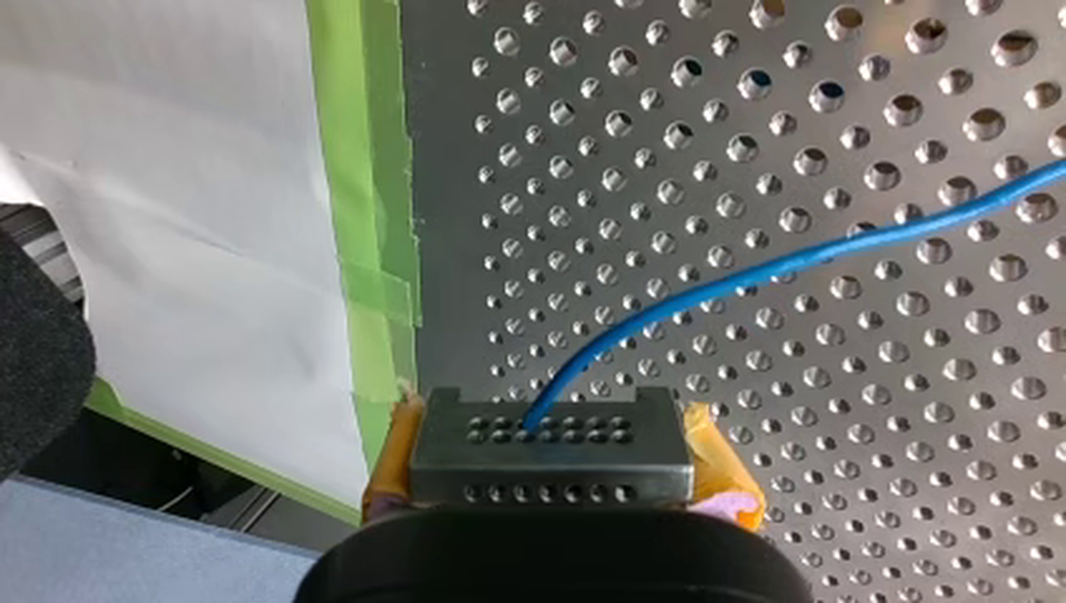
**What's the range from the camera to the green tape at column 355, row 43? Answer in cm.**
Around 27 centimeters.

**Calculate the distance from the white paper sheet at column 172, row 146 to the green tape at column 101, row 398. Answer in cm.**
Around 30 centimeters.

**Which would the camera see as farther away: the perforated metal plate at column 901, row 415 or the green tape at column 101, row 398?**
The green tape is more distant.

